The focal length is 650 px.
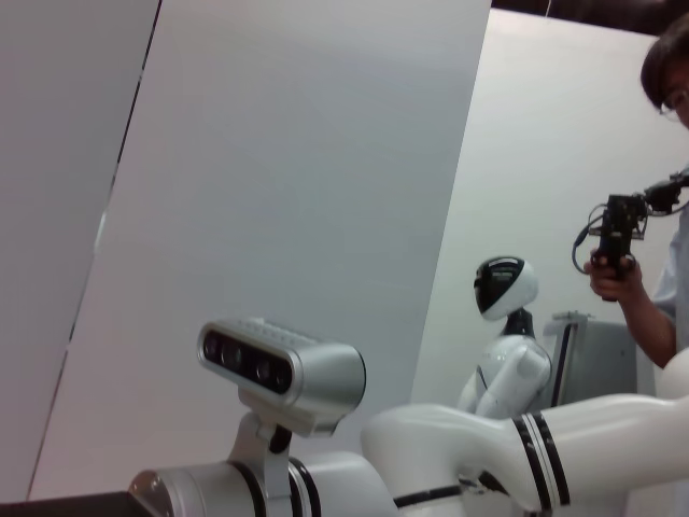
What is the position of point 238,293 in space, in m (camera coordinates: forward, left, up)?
(0.765, 0.115, -0.037)

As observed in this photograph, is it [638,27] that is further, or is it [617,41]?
[638,27]

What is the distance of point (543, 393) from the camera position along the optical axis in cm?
187.9

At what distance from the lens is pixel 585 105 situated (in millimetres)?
2993

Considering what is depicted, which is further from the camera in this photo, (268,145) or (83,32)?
(268,145)

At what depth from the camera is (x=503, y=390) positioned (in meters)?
1.817

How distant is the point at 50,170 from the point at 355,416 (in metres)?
0.415

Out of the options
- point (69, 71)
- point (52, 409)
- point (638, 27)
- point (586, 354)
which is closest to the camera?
point (69, 71)

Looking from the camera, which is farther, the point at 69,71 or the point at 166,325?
the point at 166,325

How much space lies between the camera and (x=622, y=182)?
2.918 metres

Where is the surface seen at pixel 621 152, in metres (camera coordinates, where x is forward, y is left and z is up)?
(2.946, -1.267, 0.487)

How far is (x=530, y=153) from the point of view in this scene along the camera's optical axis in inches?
115.71

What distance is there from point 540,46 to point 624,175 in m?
0.705

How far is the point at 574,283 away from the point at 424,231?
7.466 feet

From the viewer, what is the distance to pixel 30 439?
73.7 cm

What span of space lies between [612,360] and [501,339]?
305mm

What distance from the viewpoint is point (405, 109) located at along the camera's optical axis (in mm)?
781

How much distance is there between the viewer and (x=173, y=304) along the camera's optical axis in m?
0.768

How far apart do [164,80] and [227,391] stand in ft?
1.255

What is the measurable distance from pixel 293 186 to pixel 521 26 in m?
2.670

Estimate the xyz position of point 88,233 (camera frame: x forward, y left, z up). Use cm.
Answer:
(76.5, 28.8, 3.3)

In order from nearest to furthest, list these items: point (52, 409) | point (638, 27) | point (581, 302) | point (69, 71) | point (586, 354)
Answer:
1. point (69, 71)
2. point (52, 409)
3. point (586, 354)
4. point (581, 302)
5. point (638, 27)

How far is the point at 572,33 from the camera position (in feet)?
10.067
